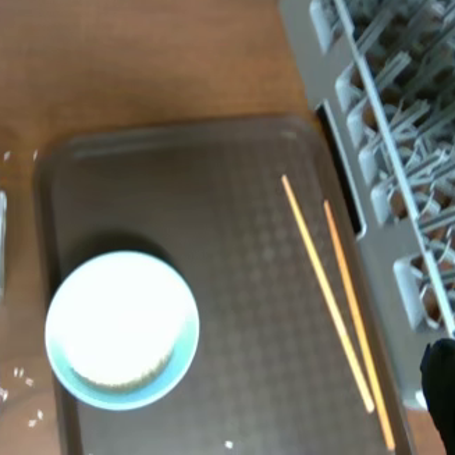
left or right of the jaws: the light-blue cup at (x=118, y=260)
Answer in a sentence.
Relative to my fingers, the light-blue cup at (x=118, y=260) is on my left.
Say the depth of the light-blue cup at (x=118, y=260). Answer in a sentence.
The distance between the lens and the light-blue cup at (x=118, y=260) is 375 millimetres.
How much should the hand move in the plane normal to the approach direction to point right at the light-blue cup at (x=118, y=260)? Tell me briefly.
Move 75 millimetres left and 135 millimetres down.
